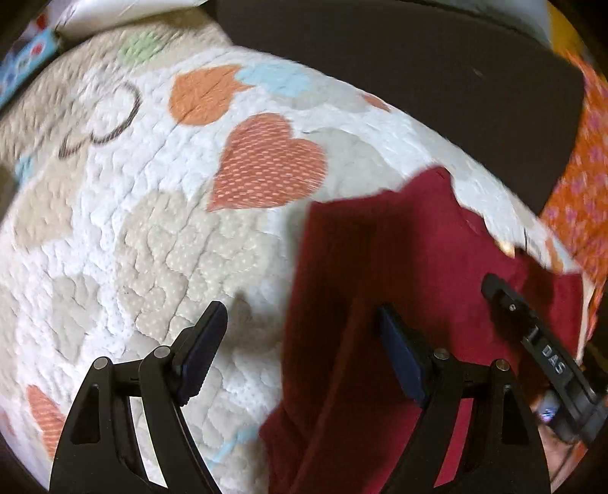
Work out how far the point at (x=416, y=343) is from the camera's viewpoint. I need it in centimetres.
8.0 cm
Quick one: depth of the heart-print quilt at (x=152, y=227), in centimetres?
13.9 cm
Measure the straight-line distance from the point at (x=189, y=118) to the heart-print quilt at (x=152, y=227). I need it in centimetres.
10.5 cm
How far away does the point at (x=121, y=202) sit from the point where this was shot, in centimetres?
13.7 cm
